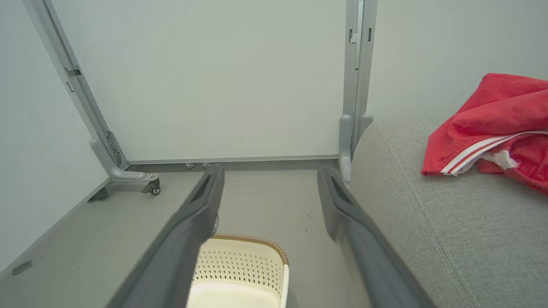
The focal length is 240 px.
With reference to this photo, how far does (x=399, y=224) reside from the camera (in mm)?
323

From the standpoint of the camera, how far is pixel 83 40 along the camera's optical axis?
76.8cm

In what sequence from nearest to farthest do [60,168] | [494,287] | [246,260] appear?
[494,287] < [246,260] < [60,168]

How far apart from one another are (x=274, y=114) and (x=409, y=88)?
436 mm

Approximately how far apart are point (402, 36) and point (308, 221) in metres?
0.607

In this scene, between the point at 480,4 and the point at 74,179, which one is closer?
the point at 480,4

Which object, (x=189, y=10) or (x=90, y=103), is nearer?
(x=189, y=10)

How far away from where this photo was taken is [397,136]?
45.1 centimetres

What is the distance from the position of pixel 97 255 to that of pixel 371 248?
2.971ft

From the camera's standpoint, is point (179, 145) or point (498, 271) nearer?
point (498, 271)

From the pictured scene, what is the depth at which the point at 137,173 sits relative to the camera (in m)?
0.911

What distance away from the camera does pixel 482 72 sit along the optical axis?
2.284 ft

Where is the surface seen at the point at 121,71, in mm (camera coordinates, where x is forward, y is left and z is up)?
(817, 558, 302)

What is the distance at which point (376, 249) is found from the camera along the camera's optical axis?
6.8cm

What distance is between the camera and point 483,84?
0.336m

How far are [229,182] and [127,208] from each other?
0.405 meters

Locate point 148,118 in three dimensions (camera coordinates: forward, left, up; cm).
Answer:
(90.7, 50.1, 14.1)

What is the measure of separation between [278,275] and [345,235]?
1.608ft

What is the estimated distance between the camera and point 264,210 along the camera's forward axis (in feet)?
2.581

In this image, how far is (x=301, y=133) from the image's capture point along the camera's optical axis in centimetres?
87.1

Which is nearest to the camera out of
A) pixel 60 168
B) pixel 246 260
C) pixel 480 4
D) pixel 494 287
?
pixel 494 287

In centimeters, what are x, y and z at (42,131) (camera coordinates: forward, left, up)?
(66.9, 72.0, 7.2)

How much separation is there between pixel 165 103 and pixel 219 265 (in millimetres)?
623
